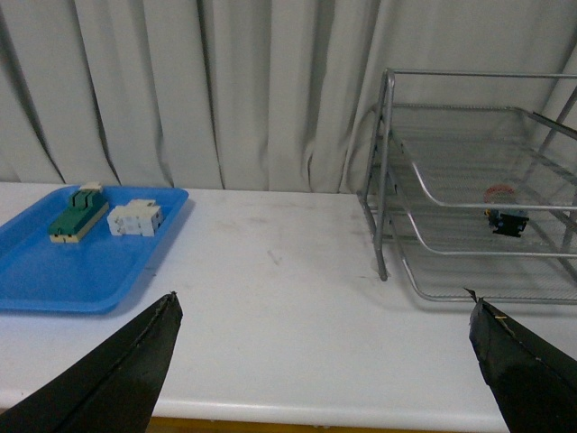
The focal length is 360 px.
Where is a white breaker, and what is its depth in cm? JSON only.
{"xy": [135, 217], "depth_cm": 59.5}
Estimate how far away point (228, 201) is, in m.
0.713
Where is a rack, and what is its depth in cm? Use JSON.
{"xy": [386, 180], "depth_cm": 51.4}
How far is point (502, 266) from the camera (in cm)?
54.5
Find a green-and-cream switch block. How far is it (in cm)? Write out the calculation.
Position in the image: (77, 216)
Edges: (54, 242), (100, 190)
Span in the image = sqrt((100 - 54)^2 + (242 - 190)^2) = 69 px
True span: about 12.5 cm
Depth = focal length * true span / span in the image = 360 * 12.5 / 69 = 65.2 cm
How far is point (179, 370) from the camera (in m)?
0.381
